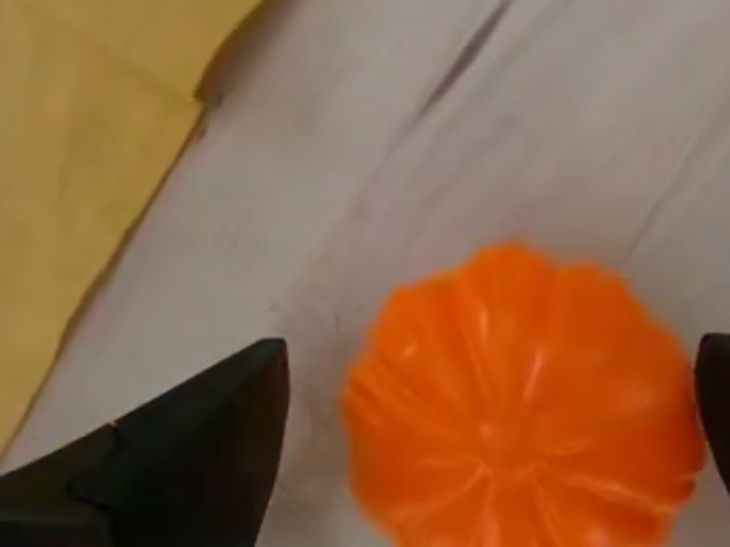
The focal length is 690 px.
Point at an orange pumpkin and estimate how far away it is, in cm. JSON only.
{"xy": [518, 425], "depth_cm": 8.8}
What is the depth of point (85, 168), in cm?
13.1
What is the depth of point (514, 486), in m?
0.087
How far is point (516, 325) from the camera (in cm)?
9.2
